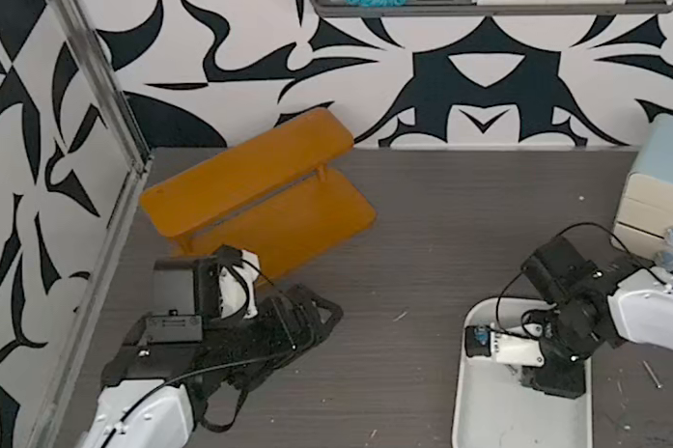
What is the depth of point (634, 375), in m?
0.96
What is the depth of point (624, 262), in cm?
72.9
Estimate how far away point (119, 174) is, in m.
1.24
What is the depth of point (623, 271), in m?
0.71
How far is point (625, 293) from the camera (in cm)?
67.9
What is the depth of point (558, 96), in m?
1.18
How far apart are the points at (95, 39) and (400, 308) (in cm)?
60.0
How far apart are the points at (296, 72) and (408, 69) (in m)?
0.18
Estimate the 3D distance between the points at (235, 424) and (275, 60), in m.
0.61
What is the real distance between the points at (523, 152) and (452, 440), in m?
0.56
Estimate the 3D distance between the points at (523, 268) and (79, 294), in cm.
69.7
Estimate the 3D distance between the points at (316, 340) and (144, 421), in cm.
22.7
